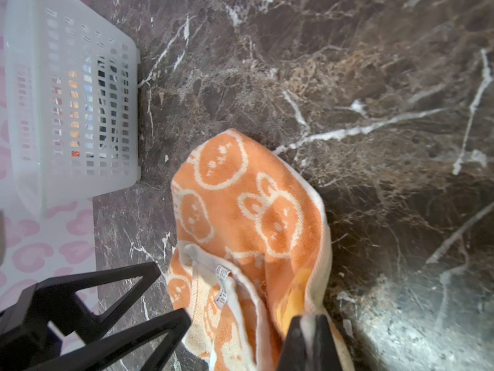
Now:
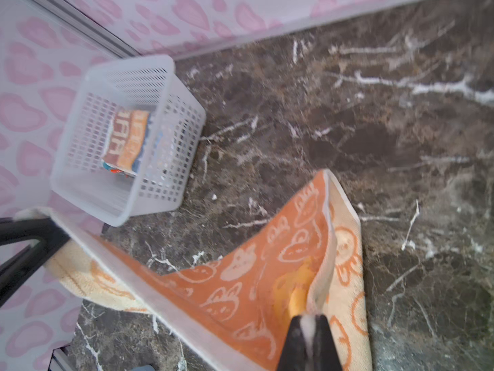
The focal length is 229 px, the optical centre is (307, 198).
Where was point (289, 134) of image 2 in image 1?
[229, 23]
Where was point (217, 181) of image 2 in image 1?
[165, 135]
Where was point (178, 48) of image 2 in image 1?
out of view
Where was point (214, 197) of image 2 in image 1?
[166, 158]
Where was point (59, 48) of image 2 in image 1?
out of view
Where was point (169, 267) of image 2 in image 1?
[146, 256]
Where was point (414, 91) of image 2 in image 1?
out of view
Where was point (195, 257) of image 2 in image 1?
[164, 240]
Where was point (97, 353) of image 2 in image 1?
hidden
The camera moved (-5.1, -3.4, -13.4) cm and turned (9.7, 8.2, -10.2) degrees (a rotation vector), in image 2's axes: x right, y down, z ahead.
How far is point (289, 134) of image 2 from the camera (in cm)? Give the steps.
Same point in image 1: (229, 23)
Lens distortion: small, but non-square pixels can throw off triangulation
Estimated depth ~ 35.9 cm
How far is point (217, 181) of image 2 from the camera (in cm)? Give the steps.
Same point in image 1: (165, 135)
Lens distortion: small
With the camera's turn undone = (165, 135) rotated by (-9.7, -8.2, 10.2) degrees = (134, 143)
Shift in x = 134 - 217 = -83 px
Pixels from centre = 134 - 307 = -173 px
Depth = (focal length * move right - pixels from centre * move ahead) / shift = (229 * (-5.1) - (-173) * (-13.4)) / (-83) = (-1167.9 - 2318.2) / (-83) = -3486.1 / (-83) = 42.0 cm
